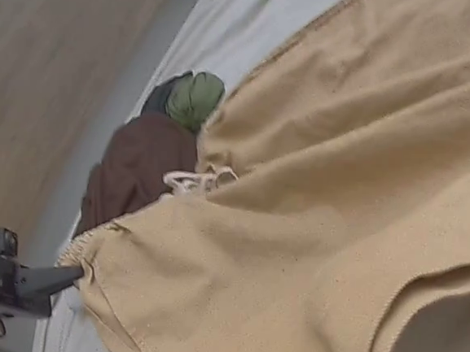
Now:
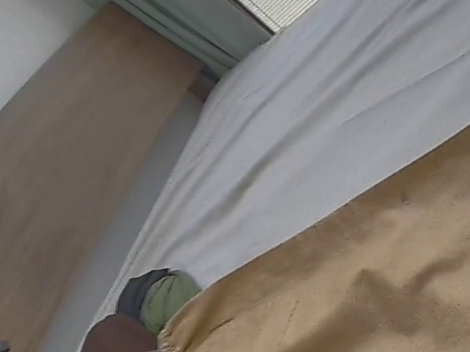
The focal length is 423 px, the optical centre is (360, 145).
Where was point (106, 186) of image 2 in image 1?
[126, 26]
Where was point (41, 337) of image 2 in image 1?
[63, 160]
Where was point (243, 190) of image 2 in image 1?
[264, 3]
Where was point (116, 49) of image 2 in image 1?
out of view
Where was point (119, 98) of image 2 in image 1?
out of view
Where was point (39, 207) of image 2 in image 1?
[64, 43]
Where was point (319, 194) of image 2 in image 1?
out of view
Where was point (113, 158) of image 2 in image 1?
[134, 1]
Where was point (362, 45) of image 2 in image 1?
out of view
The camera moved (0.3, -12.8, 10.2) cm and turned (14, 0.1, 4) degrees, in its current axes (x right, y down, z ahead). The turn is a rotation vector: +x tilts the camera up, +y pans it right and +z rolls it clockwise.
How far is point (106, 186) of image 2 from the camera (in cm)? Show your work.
In image 1: (126, 26)
Lens distortion: too large to triangulate
Estimated depth ≈ 102.7 cm
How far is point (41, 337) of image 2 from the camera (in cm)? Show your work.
In image 1: (63, 160)
Lens distortion: too large to triangulate
Estimated depth ≈ 76.0 cm
